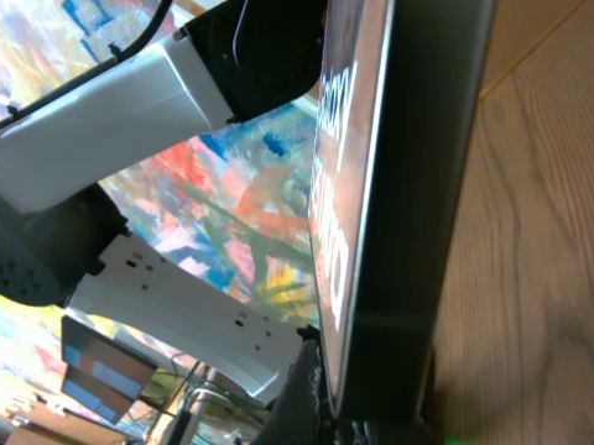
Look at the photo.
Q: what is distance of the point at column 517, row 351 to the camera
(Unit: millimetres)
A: 364
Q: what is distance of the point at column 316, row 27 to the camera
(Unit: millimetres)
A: 210
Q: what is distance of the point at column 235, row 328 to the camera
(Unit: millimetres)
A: 364
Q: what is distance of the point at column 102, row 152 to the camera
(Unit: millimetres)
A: 275
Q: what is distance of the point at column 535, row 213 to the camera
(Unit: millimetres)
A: 439
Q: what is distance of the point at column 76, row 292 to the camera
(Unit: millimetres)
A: 326
